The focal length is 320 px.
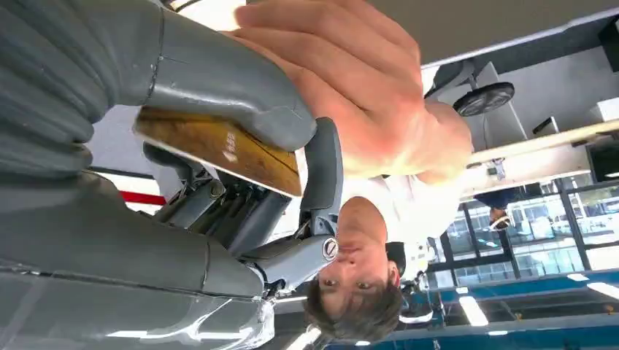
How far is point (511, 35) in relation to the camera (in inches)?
8.49

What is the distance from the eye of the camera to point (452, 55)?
0.736ft

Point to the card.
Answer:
(220,149)

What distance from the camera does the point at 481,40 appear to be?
0.22 meters

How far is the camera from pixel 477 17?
0.23 metres

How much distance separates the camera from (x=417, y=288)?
1875mm

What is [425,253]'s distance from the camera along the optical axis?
5.986 feet

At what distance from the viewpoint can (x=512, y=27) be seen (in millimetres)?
217
